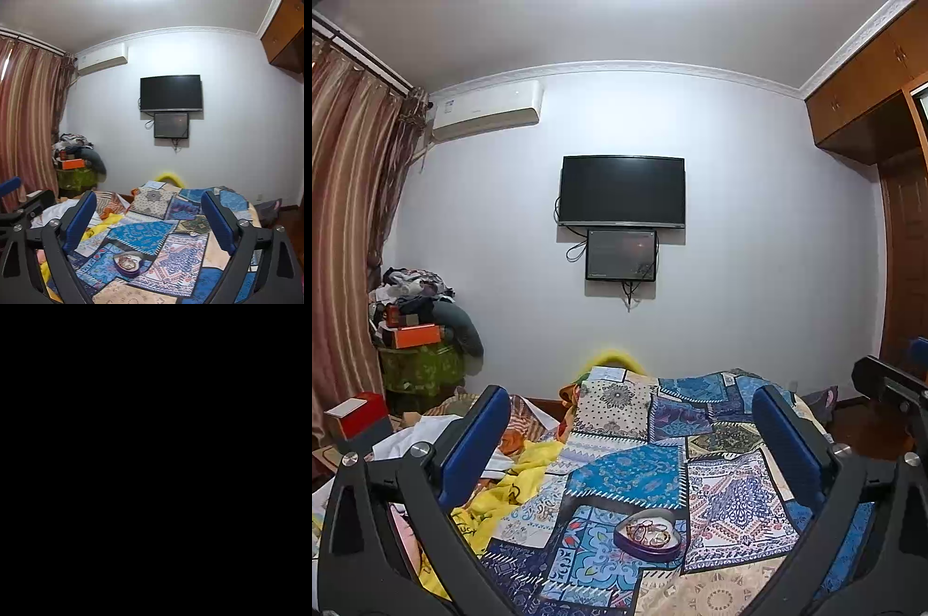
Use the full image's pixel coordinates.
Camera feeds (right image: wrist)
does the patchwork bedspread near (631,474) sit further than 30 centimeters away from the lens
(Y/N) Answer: Y
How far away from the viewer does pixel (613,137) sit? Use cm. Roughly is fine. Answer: about 163 centimeters
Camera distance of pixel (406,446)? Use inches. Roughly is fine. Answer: about 25 inches
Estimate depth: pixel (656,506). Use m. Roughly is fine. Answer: about 0.43 meters
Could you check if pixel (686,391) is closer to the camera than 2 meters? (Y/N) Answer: Y
